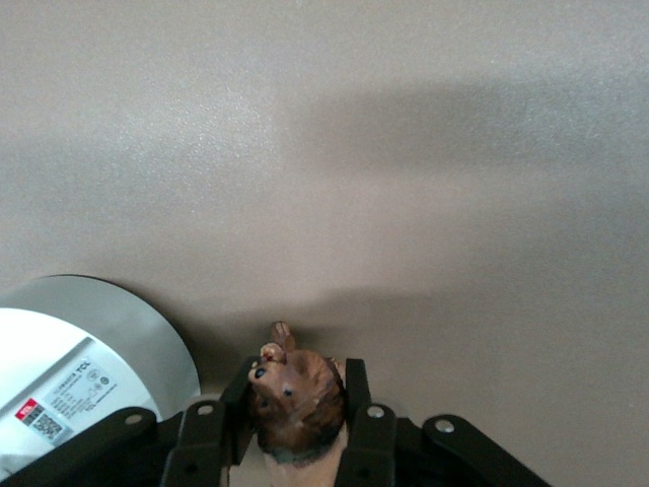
1. Checking: how far is the spot at pixel <500, 328> from my camera right now? Tell me briefly.
Somewhere near 17.7cm.
2. Are the camera and the spot at pixel <284, 330> less than 42cm apart? Return a boolean.
True
3. Report the depth value at the spot at pixel <254, 161>. Answer in a sentence.
I'd say 16.4cm.
4. What depth would a depth sensor at the camera report for the spot at pixel <23, 86>? Tell me briefly.
Roughly 16.2cm from the viewpoint.
5. How much distance lies between the spot at pixel <274, 149> and the spot at pixel <284, 330>, point to point? Answer in a sentence.
They're about 7.8cm apart.
6. need distance the spot at pixel <141, 330> to the spot at pixel <69, 159>
Tell me briefly.
Best guess: 8.0cm.
